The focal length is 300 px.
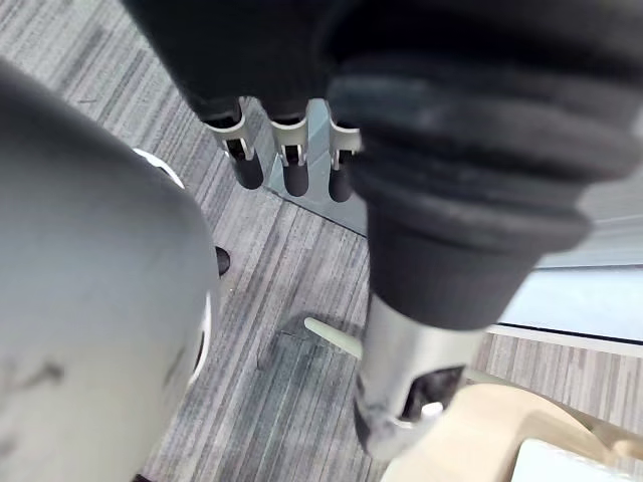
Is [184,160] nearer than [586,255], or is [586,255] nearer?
[586,255]

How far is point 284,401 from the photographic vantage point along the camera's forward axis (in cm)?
59.4

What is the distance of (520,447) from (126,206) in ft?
1.183

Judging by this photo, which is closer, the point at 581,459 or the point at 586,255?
the point at 581,459

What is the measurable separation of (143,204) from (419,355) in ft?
0.318

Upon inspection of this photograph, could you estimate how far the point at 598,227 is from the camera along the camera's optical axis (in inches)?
13.52

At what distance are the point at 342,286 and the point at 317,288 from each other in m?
0.057

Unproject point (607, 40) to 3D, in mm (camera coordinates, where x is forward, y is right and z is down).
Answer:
(40, 38, -29)

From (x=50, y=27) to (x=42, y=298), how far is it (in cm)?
70.3

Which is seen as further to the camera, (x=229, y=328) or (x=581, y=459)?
(x=229, y=328)

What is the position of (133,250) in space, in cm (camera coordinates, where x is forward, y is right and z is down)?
(8.6, -5.5, 0.0)

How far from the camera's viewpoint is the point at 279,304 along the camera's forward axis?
0.606m

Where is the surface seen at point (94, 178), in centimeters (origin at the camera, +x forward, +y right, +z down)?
(8.6, -6.6, -2.1)

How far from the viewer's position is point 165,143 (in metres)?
0.547

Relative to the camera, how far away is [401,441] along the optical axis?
0.308 feet

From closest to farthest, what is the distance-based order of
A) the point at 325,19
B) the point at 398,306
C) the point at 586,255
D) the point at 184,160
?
1. the point at 325,19
2. the point at 398,306
3. the point at 586,255
4. the point at 184,160

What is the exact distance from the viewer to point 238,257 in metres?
0.582

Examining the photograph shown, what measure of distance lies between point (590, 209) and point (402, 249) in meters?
0.361

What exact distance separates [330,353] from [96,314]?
60.6 centimetres

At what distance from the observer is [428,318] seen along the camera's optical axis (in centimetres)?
6.9

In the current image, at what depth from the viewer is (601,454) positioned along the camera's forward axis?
0.321 m

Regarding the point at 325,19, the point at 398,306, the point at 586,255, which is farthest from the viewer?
the point at 586,255

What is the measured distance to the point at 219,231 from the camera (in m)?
0.571
